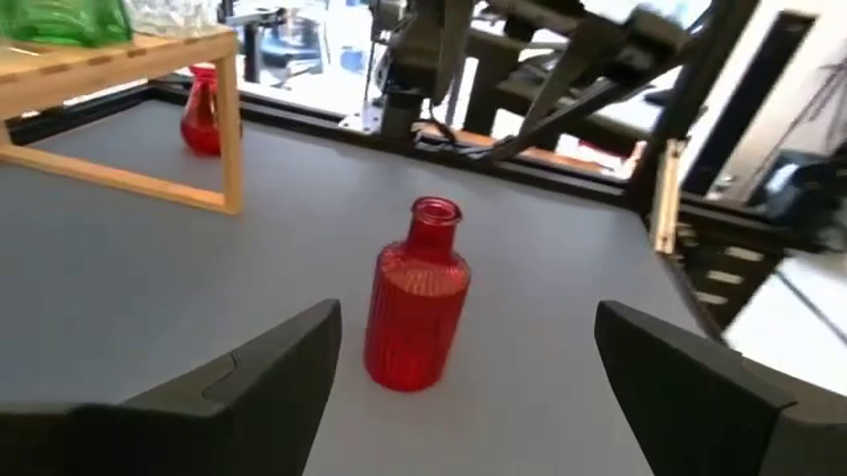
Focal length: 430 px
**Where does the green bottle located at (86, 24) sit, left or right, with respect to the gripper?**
I'd say left.

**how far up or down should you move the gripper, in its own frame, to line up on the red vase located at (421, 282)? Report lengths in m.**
You'd move 0.051 m down.

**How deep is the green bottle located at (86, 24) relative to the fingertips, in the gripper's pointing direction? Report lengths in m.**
0.156 m or so.

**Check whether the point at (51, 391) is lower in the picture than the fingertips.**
Yes.

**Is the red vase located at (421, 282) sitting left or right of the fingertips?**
The red vase located at (421, 282)? left.

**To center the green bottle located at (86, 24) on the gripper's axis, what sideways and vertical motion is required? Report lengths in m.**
It's 0.193 m left and 0.088 m up.

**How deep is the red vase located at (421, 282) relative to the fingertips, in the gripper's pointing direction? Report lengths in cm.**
Still 12.8 cm.

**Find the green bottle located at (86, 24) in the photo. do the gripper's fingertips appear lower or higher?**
In the photo, the gripper's fingertips appear lower than the green bottle located at (86, 24).

